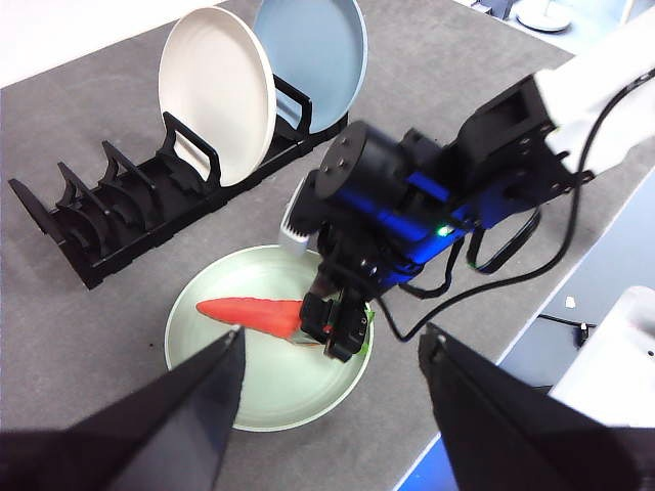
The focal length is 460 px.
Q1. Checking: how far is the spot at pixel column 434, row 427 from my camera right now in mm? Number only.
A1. 430

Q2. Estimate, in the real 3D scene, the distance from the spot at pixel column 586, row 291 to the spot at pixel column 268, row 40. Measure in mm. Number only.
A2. 1261

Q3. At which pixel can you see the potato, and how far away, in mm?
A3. potato not found

